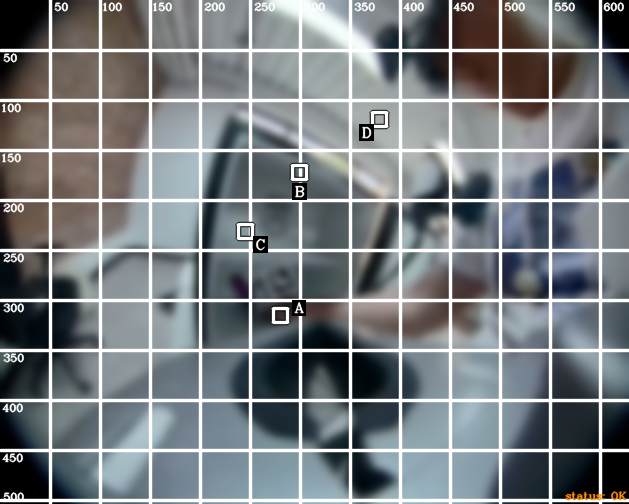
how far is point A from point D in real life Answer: 2.708 m
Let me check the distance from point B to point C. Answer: 0.233 m
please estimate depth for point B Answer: 0.264 m
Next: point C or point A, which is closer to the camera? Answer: Point A
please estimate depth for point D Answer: 1.735 m
